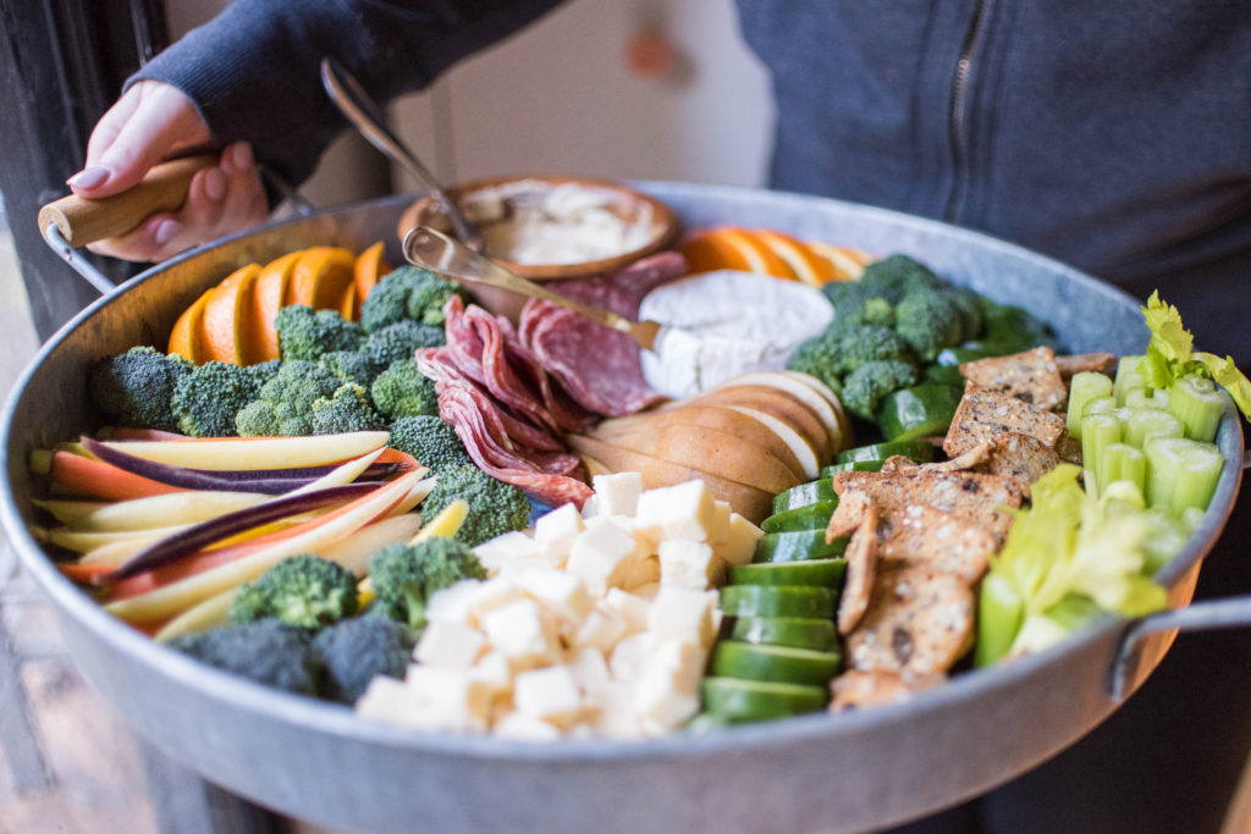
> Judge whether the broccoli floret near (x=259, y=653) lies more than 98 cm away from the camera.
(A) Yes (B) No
(B)
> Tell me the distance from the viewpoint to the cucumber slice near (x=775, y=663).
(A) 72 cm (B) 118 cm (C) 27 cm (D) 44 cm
(D)
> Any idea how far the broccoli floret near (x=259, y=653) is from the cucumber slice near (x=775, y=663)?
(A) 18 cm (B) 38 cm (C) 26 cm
(A)
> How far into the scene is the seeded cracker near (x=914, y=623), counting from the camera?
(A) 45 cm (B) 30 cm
(A)
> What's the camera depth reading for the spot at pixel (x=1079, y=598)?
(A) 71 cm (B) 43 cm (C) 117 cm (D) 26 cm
(B)
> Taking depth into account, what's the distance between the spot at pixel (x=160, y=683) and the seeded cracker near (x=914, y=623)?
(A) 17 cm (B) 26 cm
(B)
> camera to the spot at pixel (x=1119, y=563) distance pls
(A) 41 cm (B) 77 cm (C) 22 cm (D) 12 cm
(A)
